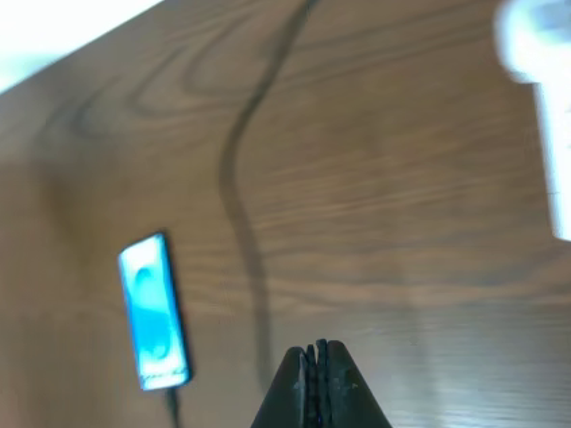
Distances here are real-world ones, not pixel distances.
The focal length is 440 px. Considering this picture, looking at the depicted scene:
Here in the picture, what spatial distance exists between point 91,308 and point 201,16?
1.193ft

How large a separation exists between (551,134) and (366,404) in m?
0.256

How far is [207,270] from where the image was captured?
0.439 metres

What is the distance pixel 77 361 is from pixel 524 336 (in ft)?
1.666

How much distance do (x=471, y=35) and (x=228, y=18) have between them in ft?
0.786

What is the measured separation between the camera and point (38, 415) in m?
0.596

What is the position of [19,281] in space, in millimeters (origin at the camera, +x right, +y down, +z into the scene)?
(-380, 97, 636)

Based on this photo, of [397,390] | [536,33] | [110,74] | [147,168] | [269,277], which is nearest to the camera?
[536,33]

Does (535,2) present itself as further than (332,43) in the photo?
No

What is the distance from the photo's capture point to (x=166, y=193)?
1.563 ft

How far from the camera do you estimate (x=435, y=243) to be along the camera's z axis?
1.040ft

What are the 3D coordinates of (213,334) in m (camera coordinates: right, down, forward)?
(-0.070, 0.118, 0.430)

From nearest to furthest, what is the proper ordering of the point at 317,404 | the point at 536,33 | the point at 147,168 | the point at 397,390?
1. the point at 317,404
2. the point at 536,33
3. the point at 397,390
4. the point at 147,168

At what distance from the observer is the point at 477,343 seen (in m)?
0.297

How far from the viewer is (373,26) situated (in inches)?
13.88

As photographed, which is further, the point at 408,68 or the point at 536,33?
the point at 408,68

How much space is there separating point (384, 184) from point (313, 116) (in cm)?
8.9

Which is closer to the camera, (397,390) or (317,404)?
(317,404)

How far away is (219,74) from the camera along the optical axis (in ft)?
1.453

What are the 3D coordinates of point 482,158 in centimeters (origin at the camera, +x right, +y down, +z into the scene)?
(13.8, -3.9, 30.2)

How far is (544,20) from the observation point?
9.29 inches

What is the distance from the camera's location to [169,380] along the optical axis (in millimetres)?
457

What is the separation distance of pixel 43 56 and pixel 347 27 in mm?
444
